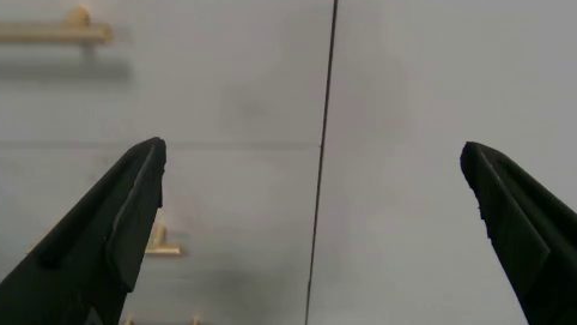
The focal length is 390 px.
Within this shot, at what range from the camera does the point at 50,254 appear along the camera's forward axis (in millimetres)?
75

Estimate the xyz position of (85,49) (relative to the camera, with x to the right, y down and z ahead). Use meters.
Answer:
(-0.141, -0.078, 0.269)

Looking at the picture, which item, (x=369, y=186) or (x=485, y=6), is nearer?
(x=485, y=6)

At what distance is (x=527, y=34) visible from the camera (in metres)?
0.267

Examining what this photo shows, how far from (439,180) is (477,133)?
6.1cm

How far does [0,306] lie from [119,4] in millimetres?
228

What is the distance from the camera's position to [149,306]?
1.904 feet

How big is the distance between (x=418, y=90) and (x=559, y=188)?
0.209m

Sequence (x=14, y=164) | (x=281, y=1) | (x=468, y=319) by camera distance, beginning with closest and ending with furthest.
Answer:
(x=281, y=1) → (x=14, y=164) → (x=468, y=319)

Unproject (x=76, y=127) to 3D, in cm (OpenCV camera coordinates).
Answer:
(-17.4, -2.8, 31.9)

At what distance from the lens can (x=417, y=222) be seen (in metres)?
0.420

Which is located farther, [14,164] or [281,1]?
[14,164]

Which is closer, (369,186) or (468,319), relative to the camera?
(369,186)

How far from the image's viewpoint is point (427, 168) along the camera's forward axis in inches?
14.20

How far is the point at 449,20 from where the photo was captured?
260 mm

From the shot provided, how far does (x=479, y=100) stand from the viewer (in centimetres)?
30.7

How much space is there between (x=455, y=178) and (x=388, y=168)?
6.9cm

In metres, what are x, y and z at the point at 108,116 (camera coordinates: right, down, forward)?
(-0.144, -0.036, 0.311)

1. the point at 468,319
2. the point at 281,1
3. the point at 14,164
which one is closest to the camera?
the point at 281,1

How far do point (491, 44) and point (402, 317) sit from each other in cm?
46.2

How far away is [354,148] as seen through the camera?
1.117 feet

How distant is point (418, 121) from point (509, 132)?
0.273 feet

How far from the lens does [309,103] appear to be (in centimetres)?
30.6
